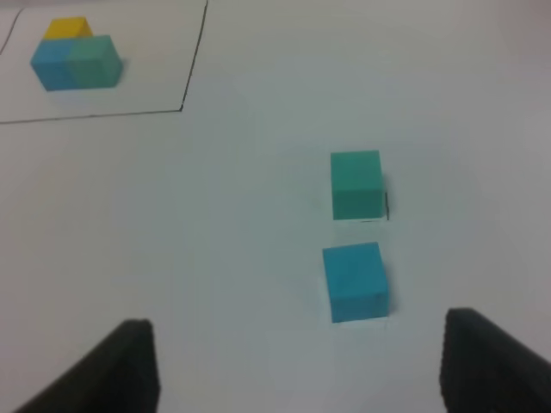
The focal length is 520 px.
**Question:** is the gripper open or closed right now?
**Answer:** it's open

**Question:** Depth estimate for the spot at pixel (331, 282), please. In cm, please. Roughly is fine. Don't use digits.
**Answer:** thirty-six centimetres

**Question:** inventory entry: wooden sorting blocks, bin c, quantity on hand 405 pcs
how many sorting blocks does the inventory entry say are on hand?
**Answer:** the entry says there are 405 pcs on hand.

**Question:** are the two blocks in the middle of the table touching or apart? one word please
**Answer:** apart

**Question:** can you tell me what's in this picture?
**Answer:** a gripper's view of a pale surface with a green block and a blue block in the middle, plus a small group of blue, green and yellow blocks in a marked-off area at the top left.

